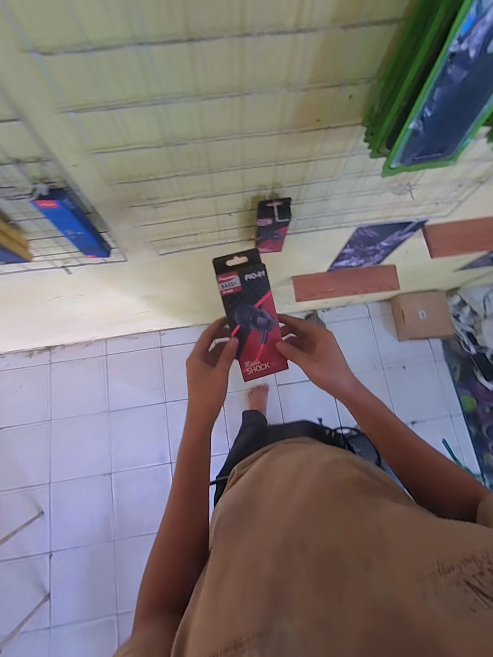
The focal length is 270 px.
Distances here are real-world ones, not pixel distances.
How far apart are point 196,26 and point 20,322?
5.306 feet

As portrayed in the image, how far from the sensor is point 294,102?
0.361 m

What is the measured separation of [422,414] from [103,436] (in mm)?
1652

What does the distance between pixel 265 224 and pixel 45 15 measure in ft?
1.301

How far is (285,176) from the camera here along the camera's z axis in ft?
1.580

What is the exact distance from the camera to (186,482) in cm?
35.8

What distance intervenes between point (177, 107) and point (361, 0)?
0.733ft

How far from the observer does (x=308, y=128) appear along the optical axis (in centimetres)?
40.3

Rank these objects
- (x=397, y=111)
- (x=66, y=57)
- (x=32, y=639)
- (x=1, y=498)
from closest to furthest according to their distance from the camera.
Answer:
(x=66, y=57) → (x=397, y=111) → (x=32, y=639) → (x=1, y=498)

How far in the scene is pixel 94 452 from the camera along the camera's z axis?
131.6 centimetres

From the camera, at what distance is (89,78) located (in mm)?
302

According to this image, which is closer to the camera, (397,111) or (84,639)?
(397,111)

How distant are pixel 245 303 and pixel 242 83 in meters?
0.273

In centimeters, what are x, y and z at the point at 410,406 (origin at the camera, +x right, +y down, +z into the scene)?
(87.8, 41.5, 142.5)

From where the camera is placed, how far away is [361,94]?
36.5cm

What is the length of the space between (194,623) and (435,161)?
1.906 feet

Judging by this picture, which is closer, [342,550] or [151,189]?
[342,550]

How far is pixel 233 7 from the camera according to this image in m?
0.263

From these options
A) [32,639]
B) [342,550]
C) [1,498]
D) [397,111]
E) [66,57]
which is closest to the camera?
[342,550]

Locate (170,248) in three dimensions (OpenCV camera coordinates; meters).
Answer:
(-0.184, -0.194, 0.645)

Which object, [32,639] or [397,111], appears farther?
[32,639]

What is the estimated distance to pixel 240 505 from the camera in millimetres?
343

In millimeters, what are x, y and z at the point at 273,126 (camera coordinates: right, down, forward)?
(39, -298, 393)
